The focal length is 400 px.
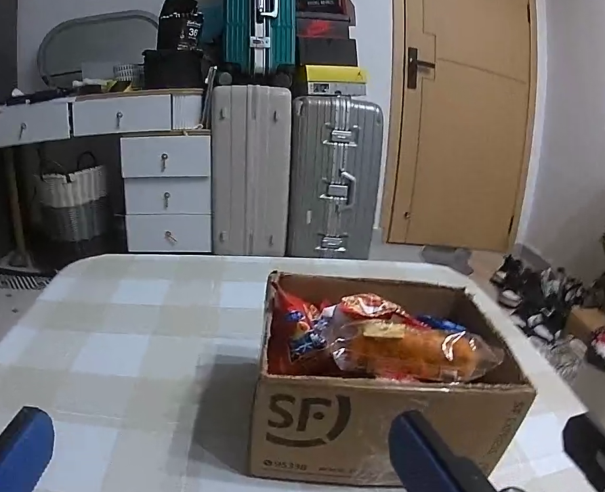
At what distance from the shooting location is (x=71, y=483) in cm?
26.4

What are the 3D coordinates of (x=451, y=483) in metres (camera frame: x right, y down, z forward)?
(0.036, 0.051, 0.076)

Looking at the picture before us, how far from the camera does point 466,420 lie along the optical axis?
0.280 m

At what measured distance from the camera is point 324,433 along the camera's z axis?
29.0cm

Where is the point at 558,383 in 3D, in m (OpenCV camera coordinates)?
(0.401, 0.183, 0.500)

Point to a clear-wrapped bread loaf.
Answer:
[417, 353]

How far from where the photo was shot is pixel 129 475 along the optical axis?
0.291 metres

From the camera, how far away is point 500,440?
288 millimetres

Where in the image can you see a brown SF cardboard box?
[361,426]

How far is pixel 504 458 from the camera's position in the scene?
358mm

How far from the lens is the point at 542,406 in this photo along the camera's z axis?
448mm

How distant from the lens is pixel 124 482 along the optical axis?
0.282 metres

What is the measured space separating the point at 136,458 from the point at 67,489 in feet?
0.241

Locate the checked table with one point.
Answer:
(128, 396)
